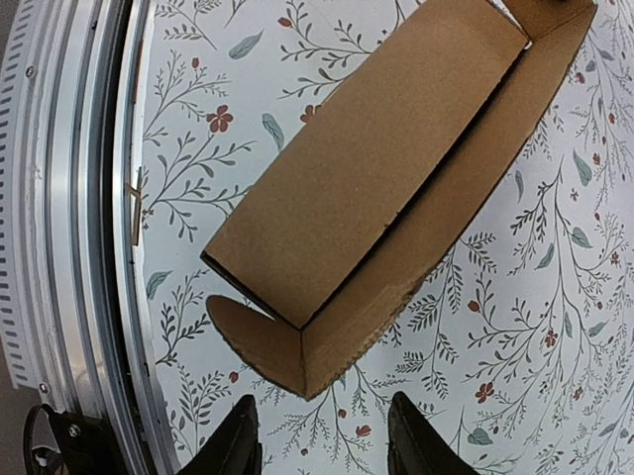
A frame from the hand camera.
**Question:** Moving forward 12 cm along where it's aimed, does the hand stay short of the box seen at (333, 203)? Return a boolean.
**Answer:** false

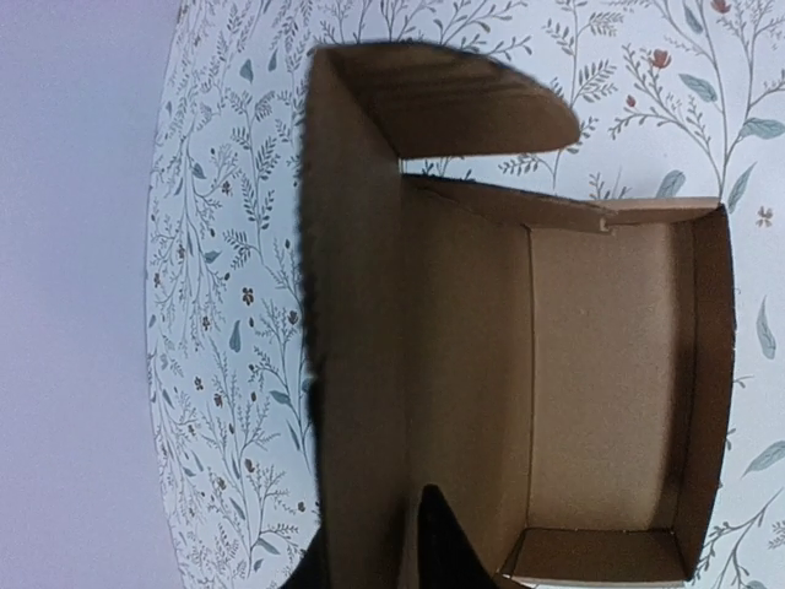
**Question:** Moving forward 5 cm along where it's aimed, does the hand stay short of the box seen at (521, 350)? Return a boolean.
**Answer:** true

